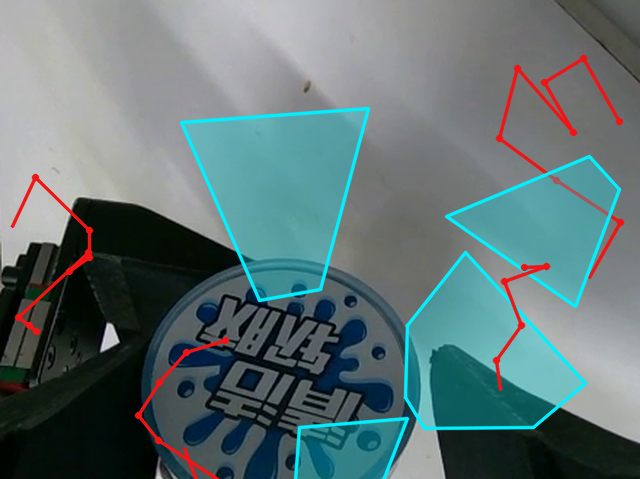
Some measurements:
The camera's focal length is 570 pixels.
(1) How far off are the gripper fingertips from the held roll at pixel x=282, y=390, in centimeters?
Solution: 3.1 centimetres.
